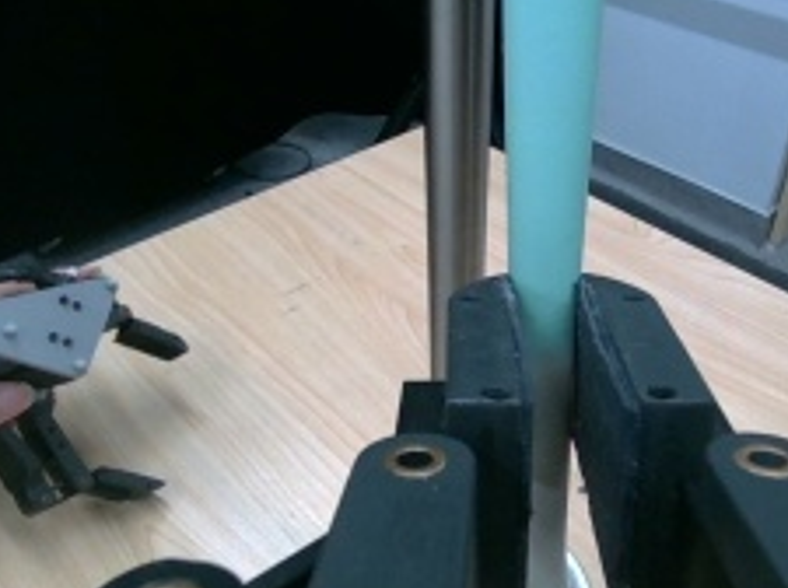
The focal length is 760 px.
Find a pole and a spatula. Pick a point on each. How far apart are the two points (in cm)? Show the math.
Pole: at (460, 96), depth: about 20.6 cm
Spatula: at (551, 134), depth: about 8.4 cm
Offset in the image plane: about 3.8 cm
Depth offset = 20.6 - 8.4 = 12.2 cm
Distance = sqrt(offset in the image plane^2 + depth offset^2) = sqrt(3.8^2 + 12.2^2) = 12.8 cm
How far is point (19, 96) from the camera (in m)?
1.441
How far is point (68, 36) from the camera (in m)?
1.458
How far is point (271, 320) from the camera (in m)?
0.577
